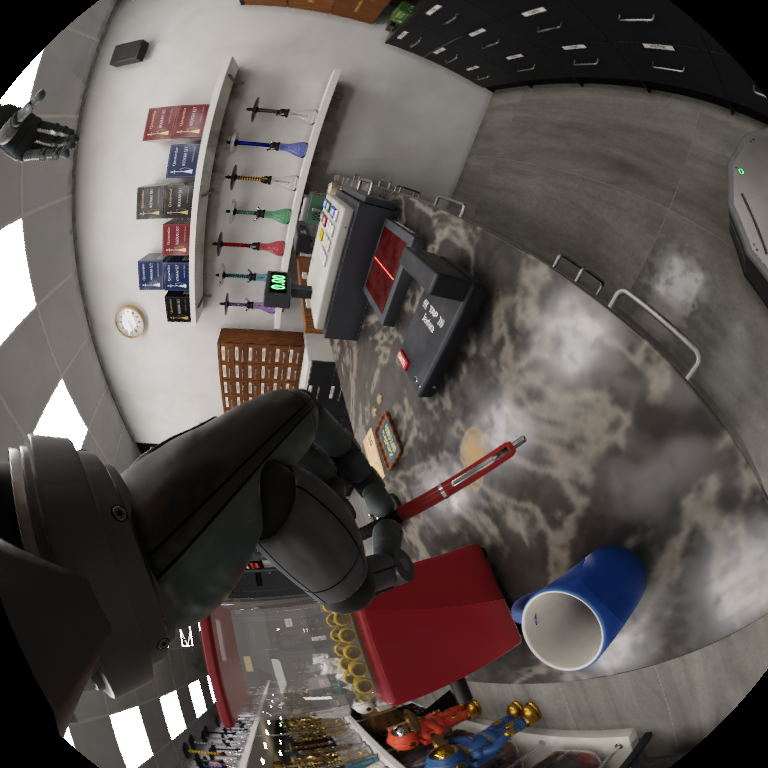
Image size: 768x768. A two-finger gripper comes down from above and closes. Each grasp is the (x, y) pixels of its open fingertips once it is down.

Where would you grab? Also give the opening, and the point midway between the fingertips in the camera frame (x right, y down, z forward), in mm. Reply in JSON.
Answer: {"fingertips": [[546, 579], [615, 646]], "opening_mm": 90, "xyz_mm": [153, 178, 135]}

